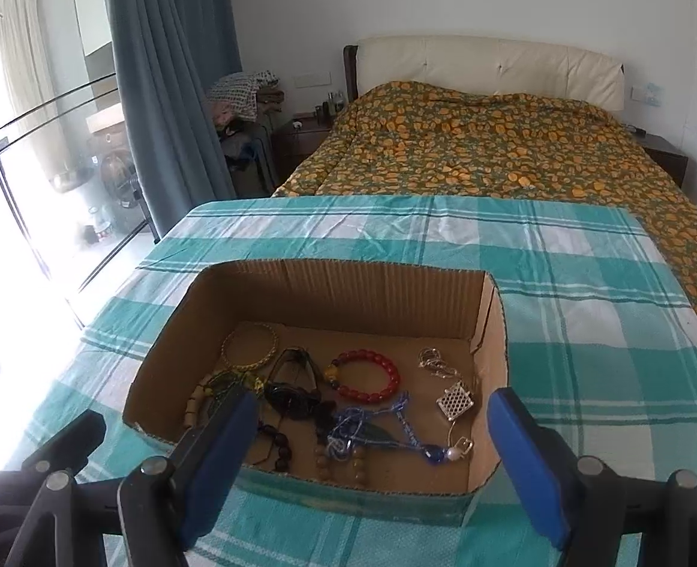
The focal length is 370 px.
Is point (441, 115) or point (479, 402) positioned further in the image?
point (441, 115)

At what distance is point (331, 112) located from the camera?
91.42 inches

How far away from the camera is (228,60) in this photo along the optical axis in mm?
2160

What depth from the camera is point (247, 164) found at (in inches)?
83.90

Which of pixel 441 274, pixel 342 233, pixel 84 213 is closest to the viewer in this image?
pixel 441 274

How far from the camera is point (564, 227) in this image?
507 mm

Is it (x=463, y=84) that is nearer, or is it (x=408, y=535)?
(x=408, y=535)

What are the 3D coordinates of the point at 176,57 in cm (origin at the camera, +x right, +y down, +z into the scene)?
(-86.5, -110.8, 142.9)

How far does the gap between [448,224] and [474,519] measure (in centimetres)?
42.2

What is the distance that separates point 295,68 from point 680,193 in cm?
236.1

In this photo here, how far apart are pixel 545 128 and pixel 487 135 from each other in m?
0.338

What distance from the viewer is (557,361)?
12.79 inches

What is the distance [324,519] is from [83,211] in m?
3.081

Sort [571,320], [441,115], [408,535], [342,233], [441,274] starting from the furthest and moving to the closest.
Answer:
[441,115], [342,233], [571,320], [441,274], [408,535]

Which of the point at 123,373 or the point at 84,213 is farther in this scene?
the point at 84,213

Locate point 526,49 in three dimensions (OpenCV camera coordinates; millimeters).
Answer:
(995, -1354, 1622)

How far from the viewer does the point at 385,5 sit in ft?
5.816

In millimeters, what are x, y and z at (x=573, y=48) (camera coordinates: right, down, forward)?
(1307, -1412, 1551)

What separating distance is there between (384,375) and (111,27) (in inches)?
73.10

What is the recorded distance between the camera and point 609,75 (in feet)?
4.970

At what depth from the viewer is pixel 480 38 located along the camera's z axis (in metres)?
1.706

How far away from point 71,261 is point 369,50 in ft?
8.758

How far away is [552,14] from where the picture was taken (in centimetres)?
150.8
